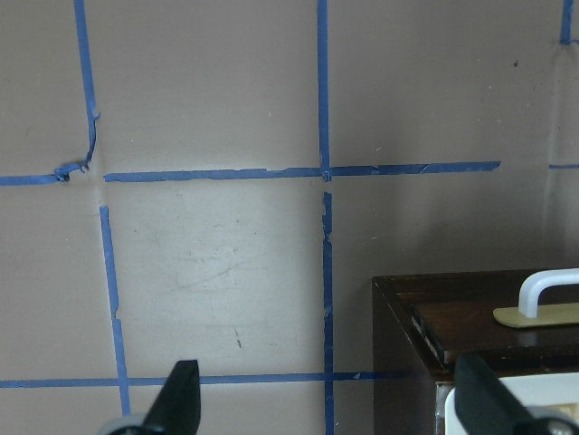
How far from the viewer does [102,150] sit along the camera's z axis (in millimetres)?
440

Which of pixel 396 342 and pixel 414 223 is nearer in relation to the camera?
pixel 396 342

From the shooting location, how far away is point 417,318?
33.4cm

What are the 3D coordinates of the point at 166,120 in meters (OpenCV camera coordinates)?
(-0.130, -0.102, 0.435)

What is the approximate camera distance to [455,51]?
0.422 meters

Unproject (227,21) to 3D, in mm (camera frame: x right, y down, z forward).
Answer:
(-64, -196, 416)

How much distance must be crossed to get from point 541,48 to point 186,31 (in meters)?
0.357

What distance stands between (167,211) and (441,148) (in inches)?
11.75

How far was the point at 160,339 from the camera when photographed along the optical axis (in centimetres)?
48.0

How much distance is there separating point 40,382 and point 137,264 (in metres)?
0.192

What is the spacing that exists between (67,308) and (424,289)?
39.0cm

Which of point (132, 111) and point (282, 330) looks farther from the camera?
point (282, 330)

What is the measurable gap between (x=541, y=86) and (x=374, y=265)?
25.1 centimetres

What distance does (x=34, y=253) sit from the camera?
18.14 inches

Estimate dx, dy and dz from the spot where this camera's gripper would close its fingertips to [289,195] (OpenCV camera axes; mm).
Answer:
(-16, -83, 289)

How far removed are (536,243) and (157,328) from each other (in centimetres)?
43.1

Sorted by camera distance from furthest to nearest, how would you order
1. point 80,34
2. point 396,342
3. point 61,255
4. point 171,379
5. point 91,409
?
point 91,409 → point 61,255 → point 80,34 → point 396,342 → point 171,379

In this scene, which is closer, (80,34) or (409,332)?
(409,332)

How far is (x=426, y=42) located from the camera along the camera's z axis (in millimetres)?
420

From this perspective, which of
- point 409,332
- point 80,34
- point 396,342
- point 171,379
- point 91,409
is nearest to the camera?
point 171,379

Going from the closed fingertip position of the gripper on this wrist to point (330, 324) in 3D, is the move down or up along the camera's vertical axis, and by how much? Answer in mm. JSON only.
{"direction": "down", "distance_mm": 62}

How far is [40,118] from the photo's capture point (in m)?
0.434

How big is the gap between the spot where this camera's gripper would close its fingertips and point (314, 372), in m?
0.349

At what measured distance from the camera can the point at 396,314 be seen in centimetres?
36.6

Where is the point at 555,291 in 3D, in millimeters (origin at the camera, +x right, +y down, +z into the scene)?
(216, 59, 344)

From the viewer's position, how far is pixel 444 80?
42.7cm

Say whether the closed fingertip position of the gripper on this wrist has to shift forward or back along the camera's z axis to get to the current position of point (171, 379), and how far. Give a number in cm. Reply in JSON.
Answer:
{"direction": "back", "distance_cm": 3.0}
